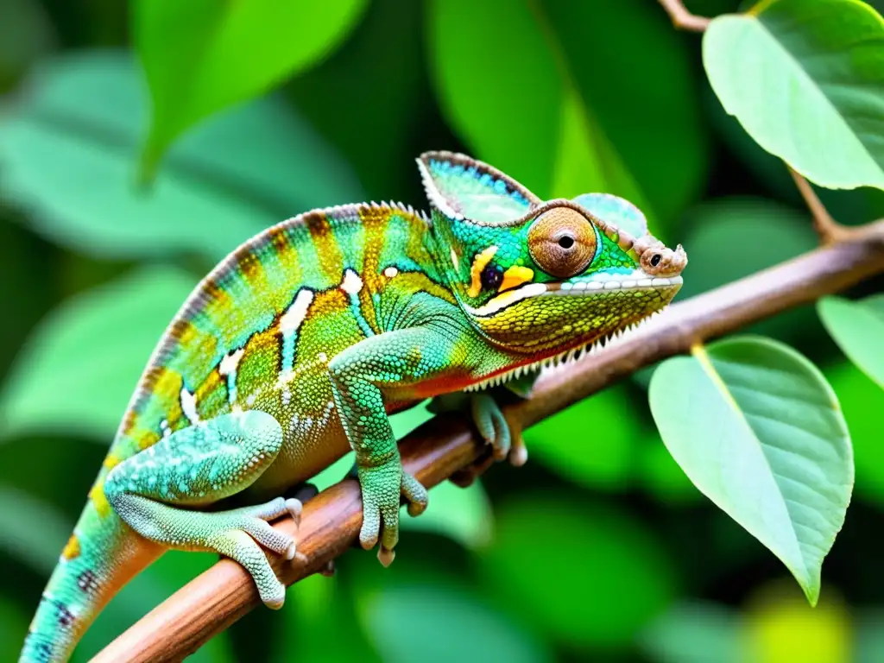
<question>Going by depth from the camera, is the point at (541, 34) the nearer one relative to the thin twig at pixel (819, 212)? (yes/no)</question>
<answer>no</answer>
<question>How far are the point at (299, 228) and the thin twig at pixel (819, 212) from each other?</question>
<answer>116 mm</answer>
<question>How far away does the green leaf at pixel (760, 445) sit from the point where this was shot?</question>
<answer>263 mm</answer>
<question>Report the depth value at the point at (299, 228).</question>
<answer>285 mm</answer>
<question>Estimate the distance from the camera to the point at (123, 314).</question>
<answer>411 mm</answer>
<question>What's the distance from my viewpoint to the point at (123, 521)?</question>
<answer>284 mm</answer>
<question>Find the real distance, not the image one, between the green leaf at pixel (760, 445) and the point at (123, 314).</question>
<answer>217 mm</answer>
